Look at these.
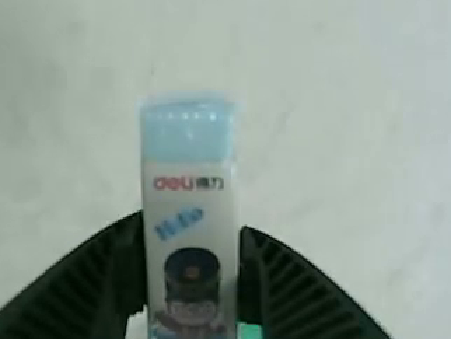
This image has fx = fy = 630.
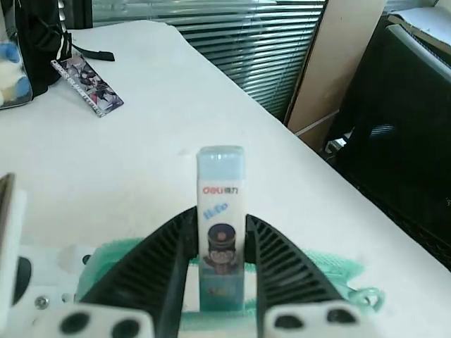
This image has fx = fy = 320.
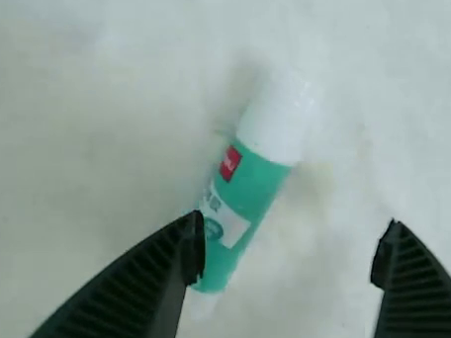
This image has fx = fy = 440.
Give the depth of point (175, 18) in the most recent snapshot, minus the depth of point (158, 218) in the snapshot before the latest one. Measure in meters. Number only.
-0.233
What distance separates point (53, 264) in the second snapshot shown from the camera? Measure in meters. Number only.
0.296
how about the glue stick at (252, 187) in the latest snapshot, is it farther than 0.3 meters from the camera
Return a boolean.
False
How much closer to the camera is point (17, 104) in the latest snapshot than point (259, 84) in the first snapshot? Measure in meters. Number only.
0.127
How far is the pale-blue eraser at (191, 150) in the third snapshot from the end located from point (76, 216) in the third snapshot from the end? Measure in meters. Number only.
0.160
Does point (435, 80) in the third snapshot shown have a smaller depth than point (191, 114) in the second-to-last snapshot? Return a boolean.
True
